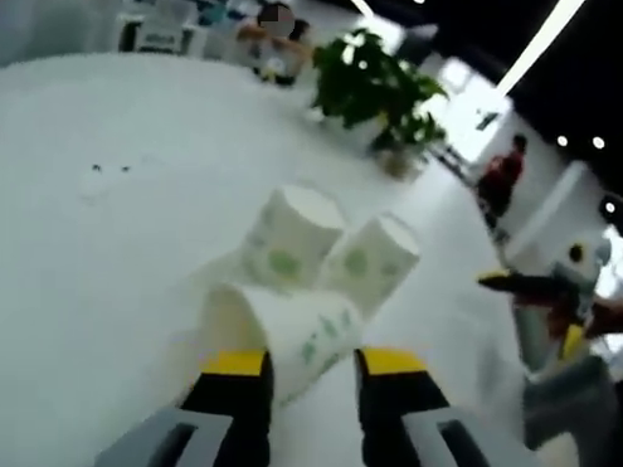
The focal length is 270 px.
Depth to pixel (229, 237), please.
The depth of pixel (229, 237) is 9.3 inches.
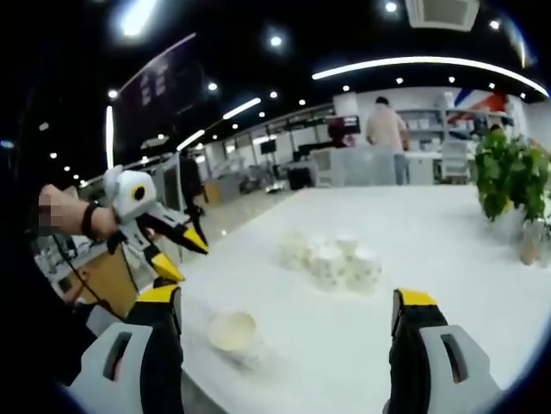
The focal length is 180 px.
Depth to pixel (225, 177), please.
The depth of pixel (225, 177) is 192.1 inches.
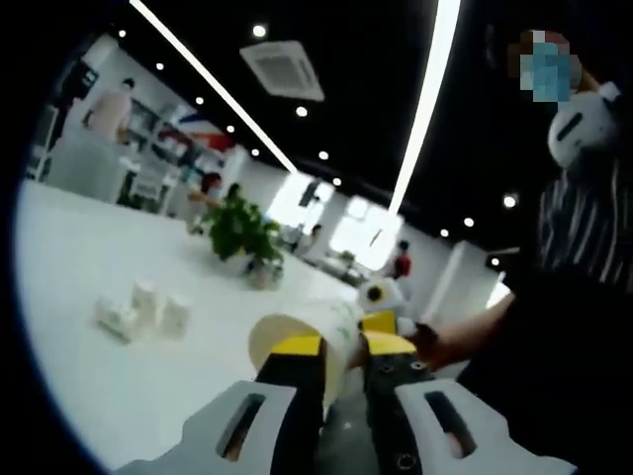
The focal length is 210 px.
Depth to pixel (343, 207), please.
The depth of pixel (343, 207) is 221.9 inches.
